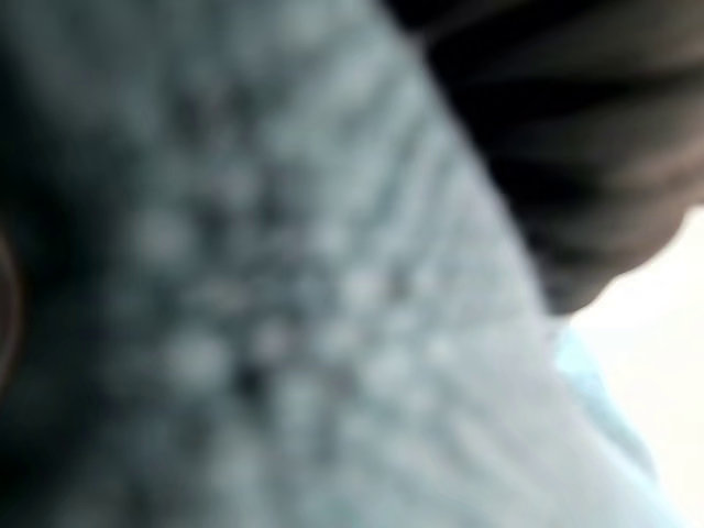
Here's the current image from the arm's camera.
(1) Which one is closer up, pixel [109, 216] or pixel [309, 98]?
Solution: pixel [109, 216]
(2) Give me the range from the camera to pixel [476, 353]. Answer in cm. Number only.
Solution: 7.0
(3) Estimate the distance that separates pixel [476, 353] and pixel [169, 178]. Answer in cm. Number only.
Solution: 6.2
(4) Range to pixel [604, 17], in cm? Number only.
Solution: 7.1
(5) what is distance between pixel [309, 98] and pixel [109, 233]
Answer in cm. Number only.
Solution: 4.1
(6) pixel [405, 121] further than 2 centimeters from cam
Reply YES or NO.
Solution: YES
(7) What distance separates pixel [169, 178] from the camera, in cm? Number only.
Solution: 4.9
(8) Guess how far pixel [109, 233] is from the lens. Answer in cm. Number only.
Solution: 3.4
